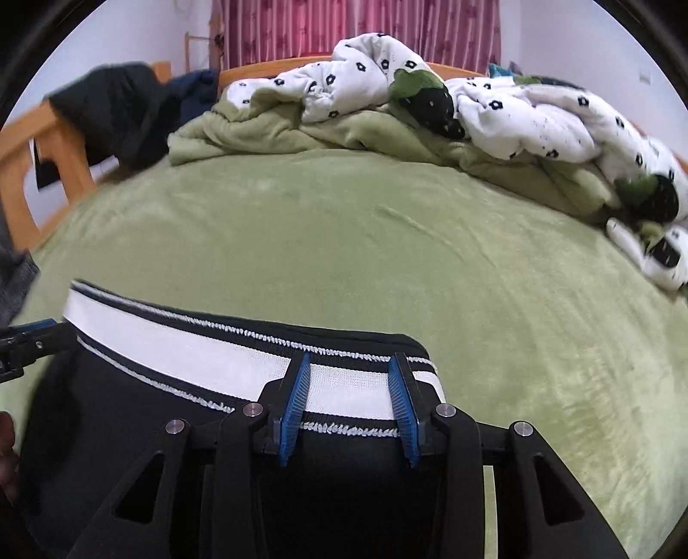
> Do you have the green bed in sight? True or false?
True.
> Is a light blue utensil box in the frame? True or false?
False.
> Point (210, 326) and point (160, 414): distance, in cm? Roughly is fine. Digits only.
6
